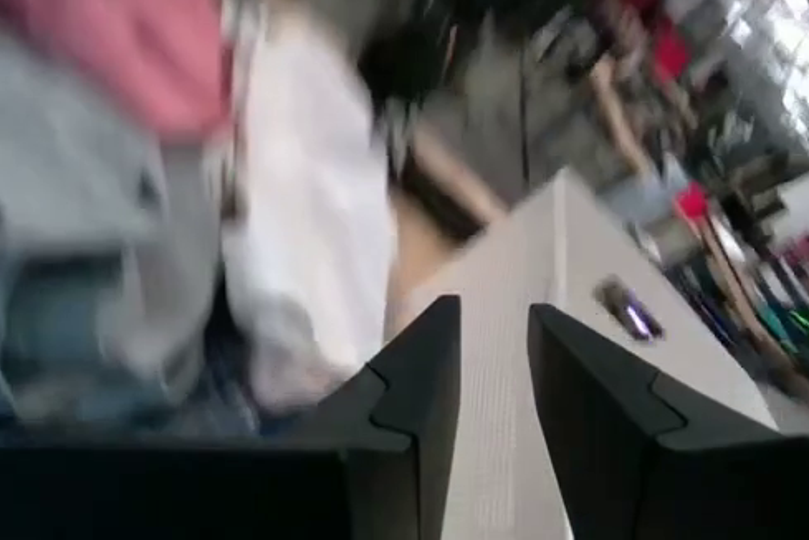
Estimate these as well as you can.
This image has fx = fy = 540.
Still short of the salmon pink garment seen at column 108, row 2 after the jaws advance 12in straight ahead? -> no
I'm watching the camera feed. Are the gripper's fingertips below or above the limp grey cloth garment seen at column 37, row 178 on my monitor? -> The gripper's fingertips appear below the limp grey cloth garment seen at column 37, row 178 in the camera image.
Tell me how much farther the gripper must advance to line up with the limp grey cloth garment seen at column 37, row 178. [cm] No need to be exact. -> About 8cm along the axis.
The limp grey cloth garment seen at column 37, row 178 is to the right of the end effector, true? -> no
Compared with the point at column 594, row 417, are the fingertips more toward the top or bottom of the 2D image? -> The fingertips are nearer the top of the 2D image than the point at column 594, row 417.
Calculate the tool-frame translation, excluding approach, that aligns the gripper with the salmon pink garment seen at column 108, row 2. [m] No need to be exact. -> It's 0.15m to the left and 0.07m up in the gripper's frame.
